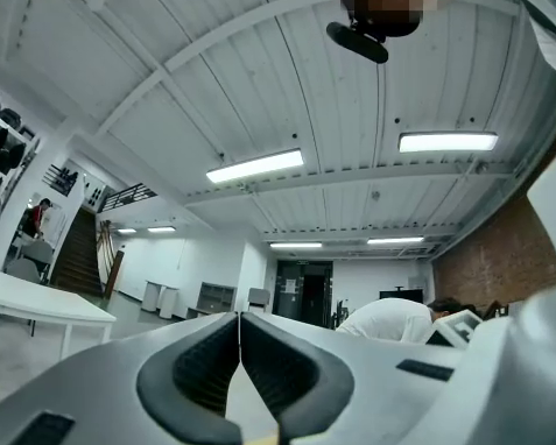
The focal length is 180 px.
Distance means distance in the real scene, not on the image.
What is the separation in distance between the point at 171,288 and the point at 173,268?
2.350 feet

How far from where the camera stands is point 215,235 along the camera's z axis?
13.935 feet

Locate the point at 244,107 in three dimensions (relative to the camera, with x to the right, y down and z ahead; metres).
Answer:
(-0.322, -1.269, 1.721)

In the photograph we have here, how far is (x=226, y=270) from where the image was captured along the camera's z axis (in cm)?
373.4

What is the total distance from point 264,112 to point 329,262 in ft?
16.227

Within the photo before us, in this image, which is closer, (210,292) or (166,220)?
(210,292)

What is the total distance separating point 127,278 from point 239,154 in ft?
18.574

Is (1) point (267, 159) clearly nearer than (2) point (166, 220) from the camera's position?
Yes

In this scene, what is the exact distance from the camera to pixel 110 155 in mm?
1851

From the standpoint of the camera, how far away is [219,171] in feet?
6.658

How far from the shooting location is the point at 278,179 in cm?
278.7

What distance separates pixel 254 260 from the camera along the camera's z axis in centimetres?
431.5

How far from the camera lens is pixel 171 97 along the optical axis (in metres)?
1.503

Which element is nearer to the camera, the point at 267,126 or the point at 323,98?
the point at 323,98

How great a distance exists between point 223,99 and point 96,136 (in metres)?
2.022

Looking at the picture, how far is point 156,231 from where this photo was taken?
487.6 cm

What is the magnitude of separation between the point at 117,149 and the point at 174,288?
3290 millimetres

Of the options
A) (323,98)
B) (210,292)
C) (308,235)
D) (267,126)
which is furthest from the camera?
(308,235)

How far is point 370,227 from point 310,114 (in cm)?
309.4

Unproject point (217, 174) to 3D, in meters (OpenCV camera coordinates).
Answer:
(-0.741, -0.616, 2.066)

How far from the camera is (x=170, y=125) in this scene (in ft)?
6.062

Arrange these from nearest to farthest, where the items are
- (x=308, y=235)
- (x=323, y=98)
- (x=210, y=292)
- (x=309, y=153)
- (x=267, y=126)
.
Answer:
(x=323, y=98) → (x=267, y=126) → (x=309, y=153) → (x=210, y=292) → (x=308, y=235)

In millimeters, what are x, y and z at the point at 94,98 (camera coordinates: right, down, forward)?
(-2251, -1697, 1225)
